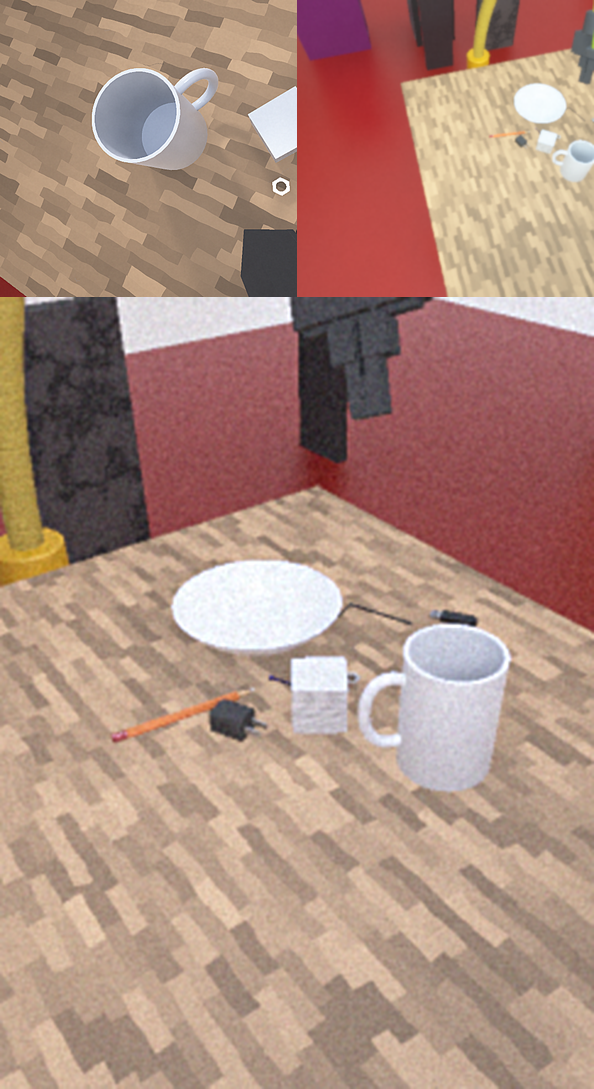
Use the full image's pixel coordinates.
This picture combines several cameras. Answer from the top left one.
Prompt: distance camera the mug at 150,118
Response: 395 millimeters.

Prompt: Compute the norm of the vector from the nut at 285,182 to the mug at 150,118.
Response: 168 millimeters.

Prompt: Please give distance of the surface at 289,226 from the block at 286,124.
Response: 109 millimeters.

Prompt: What's the 3D distance the surface at 265,15 to the surface at 193,65?
Response: 96 millimeters.

Prompt: the depth at the nut at 285,182?
Response: 328 millimeters.

